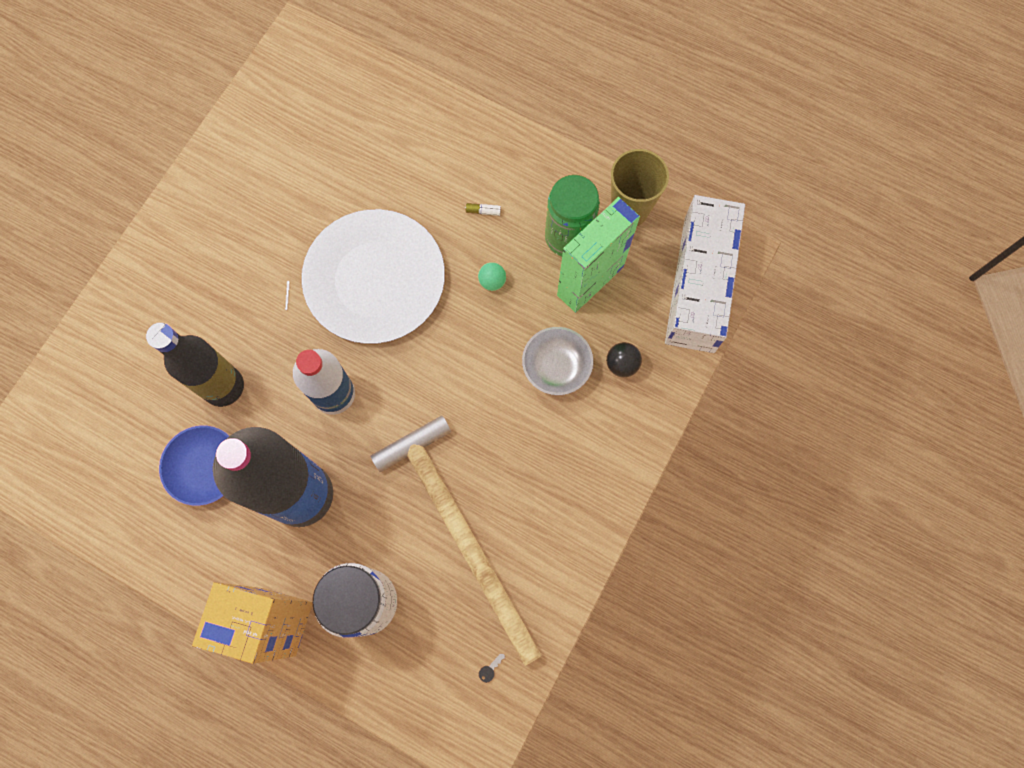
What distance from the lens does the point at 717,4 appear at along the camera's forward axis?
2194 mm

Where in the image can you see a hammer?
(458, 527)

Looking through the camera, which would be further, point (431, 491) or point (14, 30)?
point (14, 30)

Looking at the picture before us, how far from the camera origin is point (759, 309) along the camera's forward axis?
1.997 metres

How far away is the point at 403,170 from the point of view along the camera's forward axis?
1.335m

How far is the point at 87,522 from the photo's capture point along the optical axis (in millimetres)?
1204

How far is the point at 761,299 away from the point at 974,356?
0.475m

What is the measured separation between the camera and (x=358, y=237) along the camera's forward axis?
4.261 feet

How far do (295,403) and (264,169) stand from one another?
0.362 m

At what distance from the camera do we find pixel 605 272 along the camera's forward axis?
1.227 m

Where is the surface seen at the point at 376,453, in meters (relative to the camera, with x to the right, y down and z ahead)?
(-0.181, 0.093, 1.205)

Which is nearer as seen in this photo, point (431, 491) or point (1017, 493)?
point (431, 491)

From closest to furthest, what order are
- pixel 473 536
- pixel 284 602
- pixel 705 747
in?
pixel 284 602, pixel 473 536, pixel 705 747

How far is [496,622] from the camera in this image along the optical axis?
1.172m

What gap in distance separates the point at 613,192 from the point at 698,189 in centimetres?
90.5

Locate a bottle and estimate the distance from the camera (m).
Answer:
[272, 477], 0.964 m

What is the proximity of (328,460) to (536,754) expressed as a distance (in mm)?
875

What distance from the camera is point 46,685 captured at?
1.797 meters

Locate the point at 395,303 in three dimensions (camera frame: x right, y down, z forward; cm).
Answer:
(-16.5, -11.4, 127.8)
